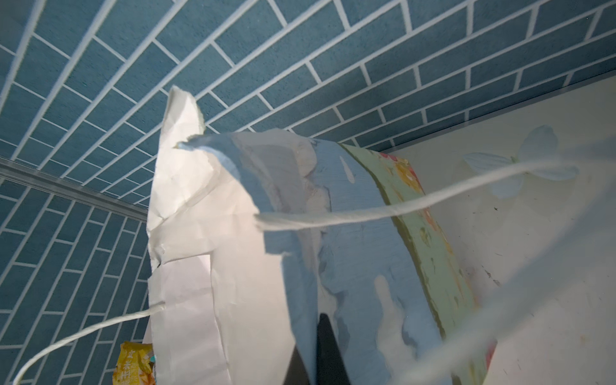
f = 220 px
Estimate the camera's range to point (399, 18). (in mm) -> About 253 millimeters from the camera.
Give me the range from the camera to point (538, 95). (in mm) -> It's 342 millimeters away.
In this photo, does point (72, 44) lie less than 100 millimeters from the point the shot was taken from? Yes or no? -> no
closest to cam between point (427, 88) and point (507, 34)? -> I'd say point (507, 34).
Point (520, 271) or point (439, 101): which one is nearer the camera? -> Point (520, 271) is nearer the lens.
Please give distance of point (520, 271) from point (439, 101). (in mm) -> About 250 millimeters, straight-line.
